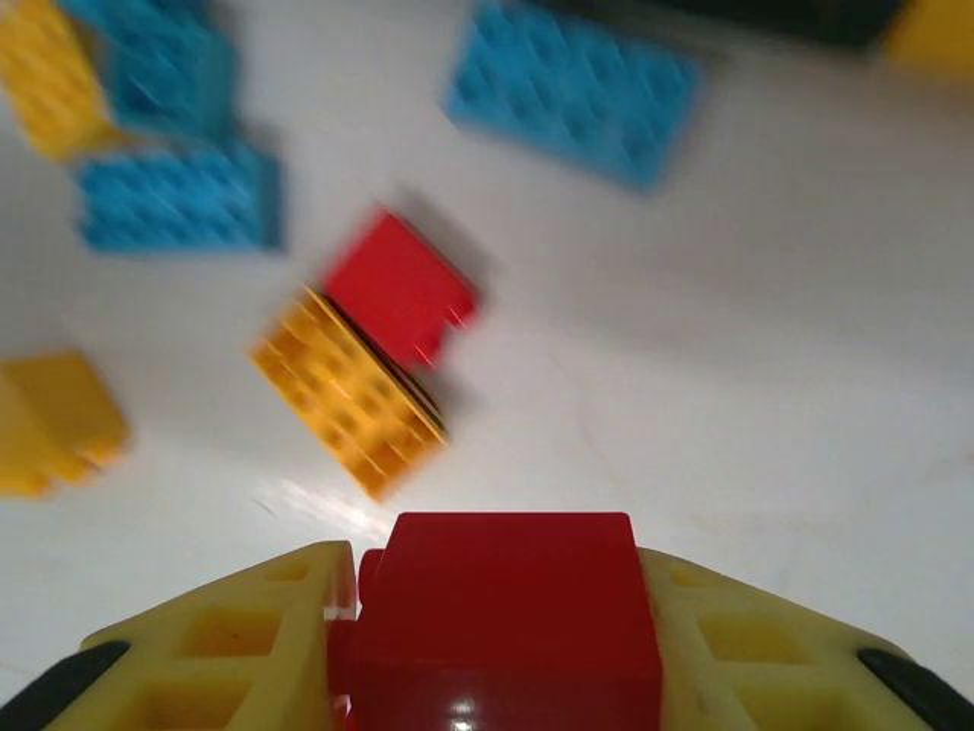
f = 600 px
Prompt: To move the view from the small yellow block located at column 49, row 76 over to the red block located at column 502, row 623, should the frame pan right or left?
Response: right

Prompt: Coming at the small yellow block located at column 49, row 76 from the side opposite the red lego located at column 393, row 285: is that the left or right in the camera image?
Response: left

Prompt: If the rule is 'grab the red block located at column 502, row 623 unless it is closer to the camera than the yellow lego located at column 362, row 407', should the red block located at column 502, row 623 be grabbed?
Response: no

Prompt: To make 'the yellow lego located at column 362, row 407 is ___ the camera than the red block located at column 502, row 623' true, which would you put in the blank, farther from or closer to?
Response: farther from

